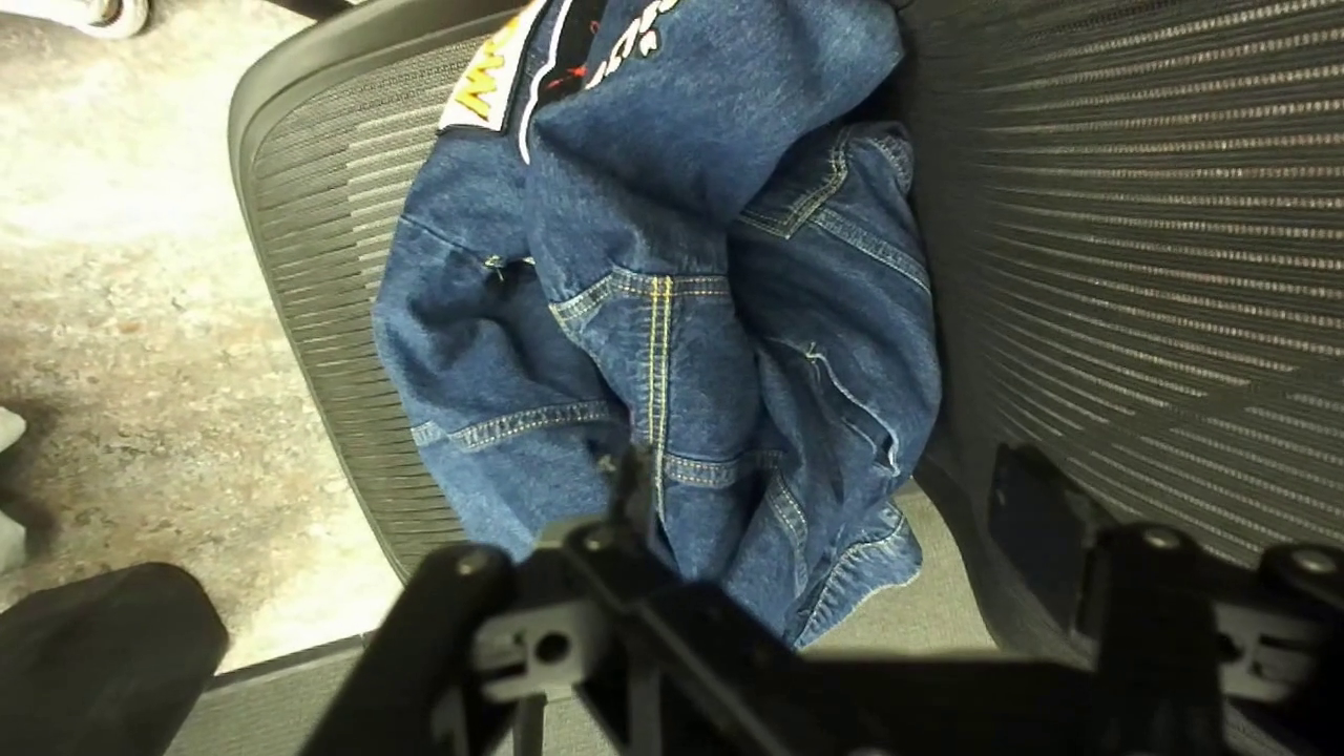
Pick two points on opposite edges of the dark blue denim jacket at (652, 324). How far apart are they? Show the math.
Physical size ≈ 33.9 cm
Edges: (373, 324), (936, 324)
Size in pixels = 936 - 373 = 563 px
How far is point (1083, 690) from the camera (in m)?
0.087
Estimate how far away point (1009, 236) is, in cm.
38.4
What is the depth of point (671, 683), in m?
0.096
